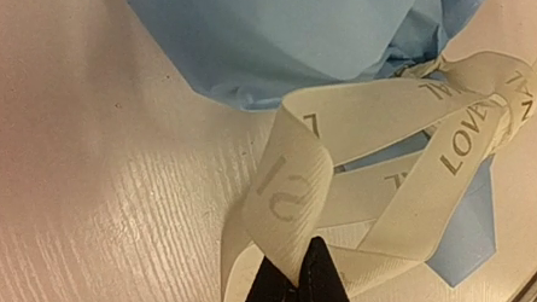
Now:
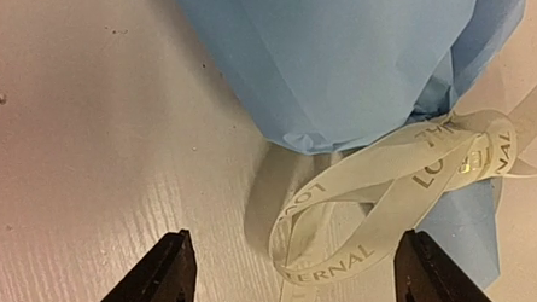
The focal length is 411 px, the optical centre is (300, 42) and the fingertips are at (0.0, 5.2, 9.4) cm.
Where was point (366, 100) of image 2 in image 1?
[321, 39]
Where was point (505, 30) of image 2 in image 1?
out of view
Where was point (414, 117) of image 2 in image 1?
[392, 64]
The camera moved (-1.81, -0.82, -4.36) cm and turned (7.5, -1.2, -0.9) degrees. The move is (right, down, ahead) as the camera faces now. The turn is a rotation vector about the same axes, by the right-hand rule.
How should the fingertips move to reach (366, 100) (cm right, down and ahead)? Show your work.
In image 1: (321, 39)
Lens distortion: small
Without the rotation = (321, 39) rotated by (-7.5, 1.2, 0.9) degrees = (329, 93)
Shift in x = 329 − 366 = -37 px
Pixels from centre = 329 − 300 = 29 px
Depth = (focal length × move right − pixels from centre × move ahead) ÷ shift = (411 × (-1.81) − 29 × (-4.36)) ÷ (-37) = (-743.91 − (-126.44)) ÷ (-37) = -617.47 ÷ (-37) = 16.7 cm
Right of the camera = (x − centre x) × depth ÷ focal length = (366 − 300) × 16.7 ÷ 411 = 2.7 cm
Down from the camera = (y − centre y) × depth ÷ focal length = (100 − 42) × 16.7 ÷ 411 = 2.4 cm
From the fingertips = (right, down, depth) − fingertips = (2.7, 2.4, 16.7) − (0.0, 5.2, 9.4) = (2.7, -2.8, 7.3) cm
Would closing now pinch that exact spot? no
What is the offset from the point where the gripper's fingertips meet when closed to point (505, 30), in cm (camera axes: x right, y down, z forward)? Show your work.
In image 1: out of view, so can't triangulate
Depth ≈ 22.3 cm
Right of the camera ≈ 12.1 cm
Down from the camera ≈ -0.7 cm
From the fingertips = (right, down, depth) − fingertips = (12.1, -0.7, 22.3) − (0.0, 5.2, 9.4) = (12.1, -5.9, 12.9) cm
Would closing now pinch that exact spot? no
